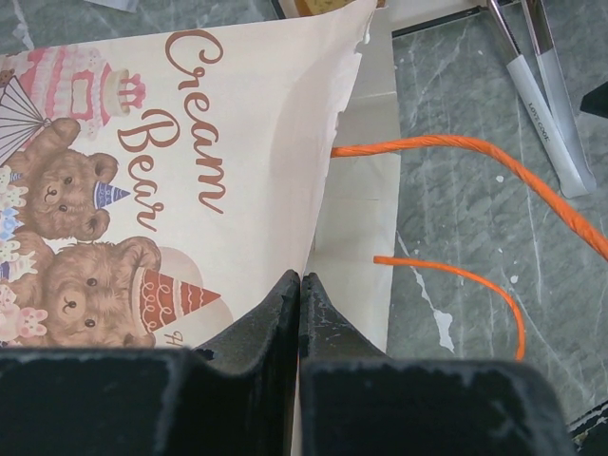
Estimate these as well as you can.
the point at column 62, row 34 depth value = 356 millimeters
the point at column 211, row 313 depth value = 222 millimeters
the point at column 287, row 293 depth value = 119 millimeters
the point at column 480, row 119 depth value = 391 millimeters
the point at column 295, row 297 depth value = 120 millimeters
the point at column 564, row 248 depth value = 378 millimeters
